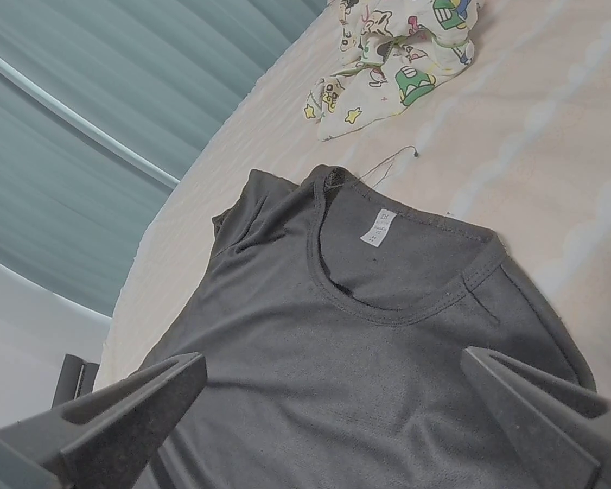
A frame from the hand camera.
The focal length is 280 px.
- how far apart the spot at (x=221, y=323) and the spot at (x=439, y=282)
[A] 25.1 cm [B] 39.0 cm [C] 60.7 cm [D] 94.4 cm
- [A]
- how far apart the spot at (x=545, y=205) and the spot at (x=241, y=30)
[A] 160.2 cm [B] 100.7 cm
- [A]
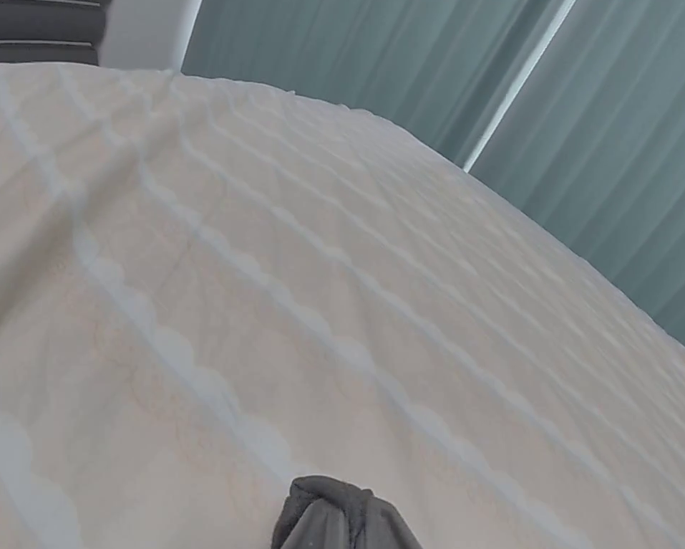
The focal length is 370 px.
- how far apart the spot at (x=614, y=453) and the spot at (x=323, y=109)
[A] 76.4 cm [B] 41.4 cm [C] 261.0 cm [D] 141.2 cm
- [A]
- how far apart the spot at (x=673, y=340) and the spot at (x=124, y=333)
[A] 112.9 cm [B] 78.3 cm
- [A]
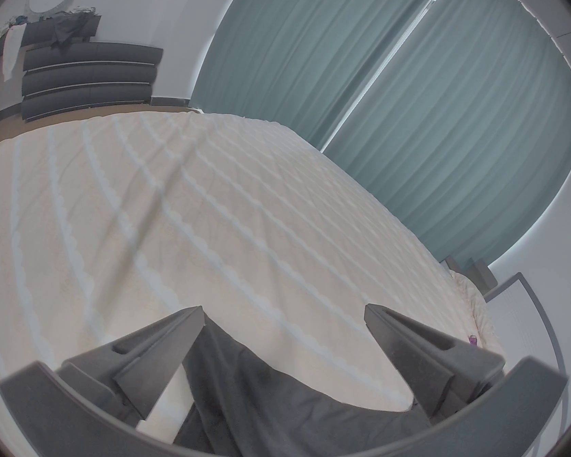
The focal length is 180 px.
- how far apart the spot at (x=358, y=129) and the spot at (x=301, y=123)
[A] 87.9 cm [B] 44.3 cm [C] 22.4 cm
- [B]
- how far apart the spot at (x=313, y=368) and the spot at (x=305, y=310)
[A] 12.3 cm [B] 18.5 cm [C] 8.1 cm [D] 28.0 cm
- [C]
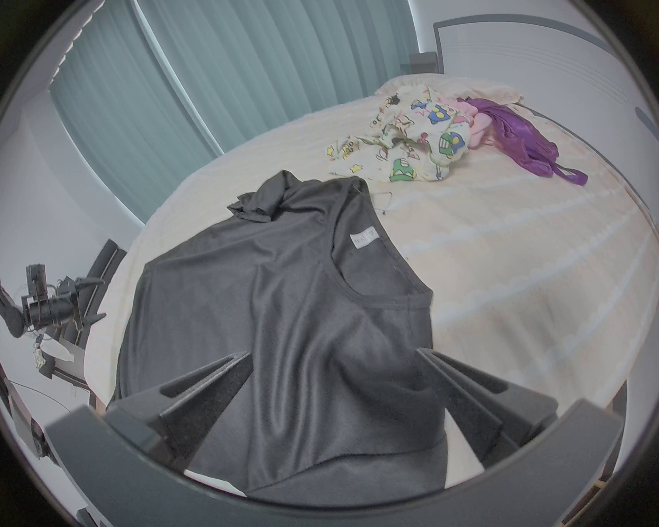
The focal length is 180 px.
- how far apart the spot at (x=307, y=230) and the spot at (x=383, y=258)
[A] 34.3 cm [B] 19.4 cm [C] 11.0 cm [D] 60.4 cm
- [C]
- how far apart the spot at (x=289, y=117) and the spot at (x=308, y=393)
[A] 112.9 cm [B] 52.2 cm [C] 76.8 cm [D] 166.1 cm
- [D]
